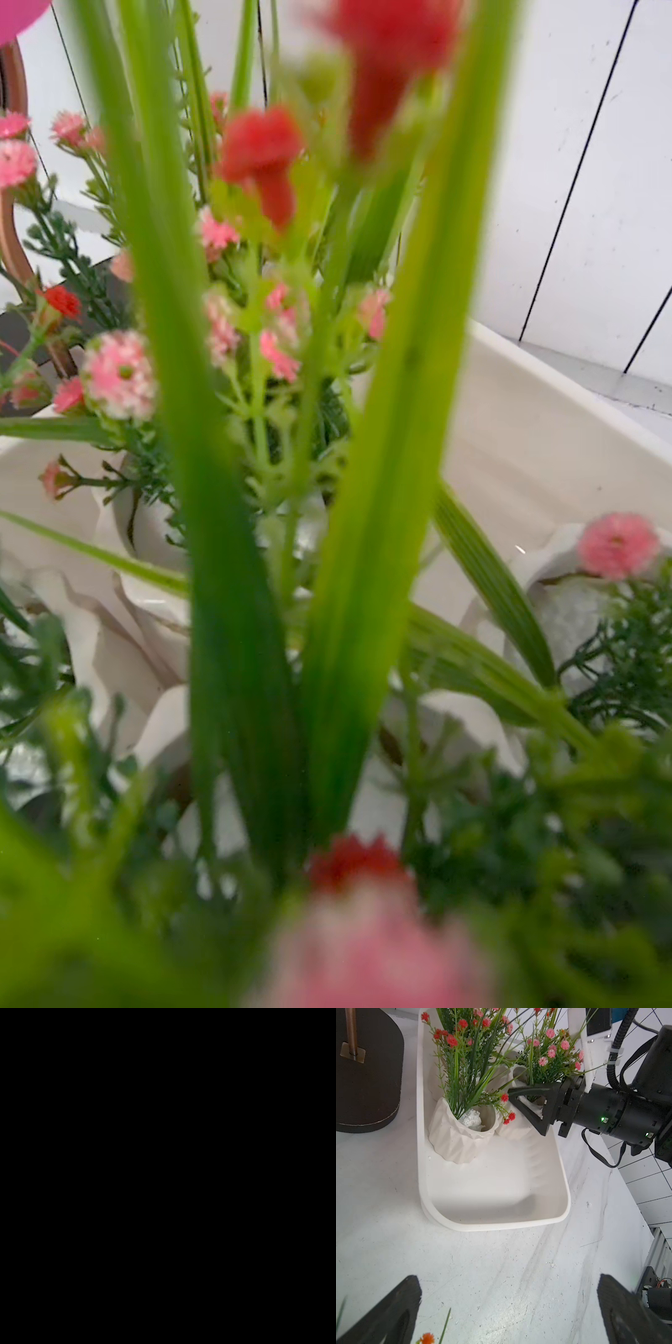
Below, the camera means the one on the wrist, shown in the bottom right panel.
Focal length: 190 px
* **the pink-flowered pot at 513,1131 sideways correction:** 1.9cm right.
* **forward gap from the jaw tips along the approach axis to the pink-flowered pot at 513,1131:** 29.5cm.
